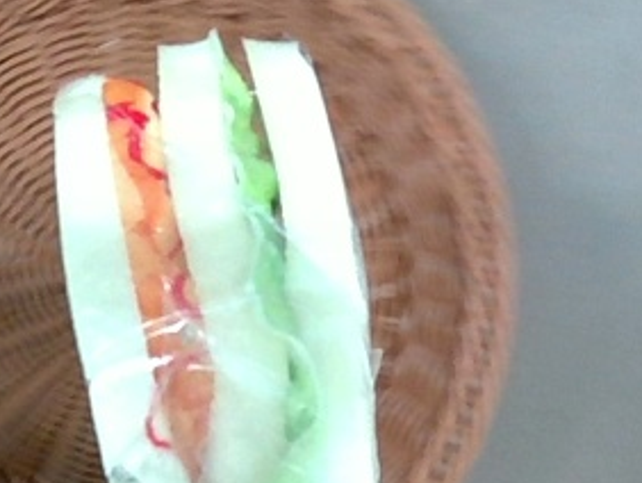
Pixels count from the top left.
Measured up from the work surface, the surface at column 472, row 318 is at 0.06 meters.
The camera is 0.37 meters above the work surface.
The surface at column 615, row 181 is 0.00 meters above the work surface.
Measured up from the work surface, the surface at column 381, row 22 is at 0.06 meters.
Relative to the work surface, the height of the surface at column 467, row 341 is 0.06 meters.
